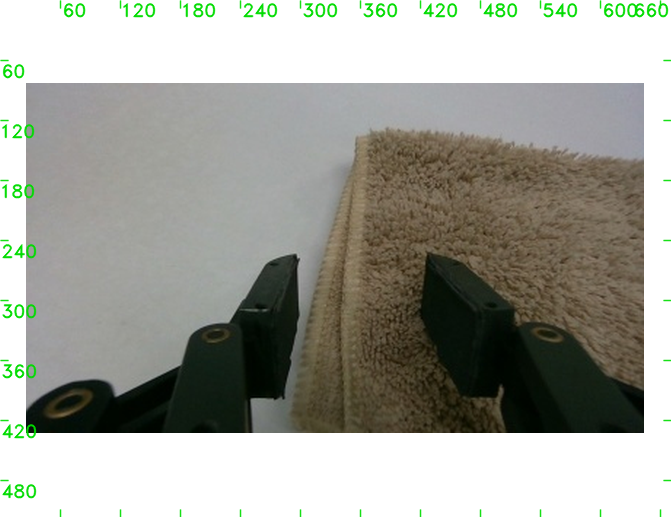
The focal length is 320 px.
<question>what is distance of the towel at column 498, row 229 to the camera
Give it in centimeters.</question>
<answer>10.4 cm.</answer>
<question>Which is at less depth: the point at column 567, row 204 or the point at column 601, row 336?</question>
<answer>The point at column 601, row 336.</answer>
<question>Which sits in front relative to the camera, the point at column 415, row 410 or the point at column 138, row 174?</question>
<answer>The point at column 415, row 410.</answer>
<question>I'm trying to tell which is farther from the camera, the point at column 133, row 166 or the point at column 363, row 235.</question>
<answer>The point at column 133, row 166.</answer>
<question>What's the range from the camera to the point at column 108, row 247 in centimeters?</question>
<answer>13.1 cm.</answer>
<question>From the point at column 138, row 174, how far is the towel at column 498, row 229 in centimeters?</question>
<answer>15.5 cm.</answer>
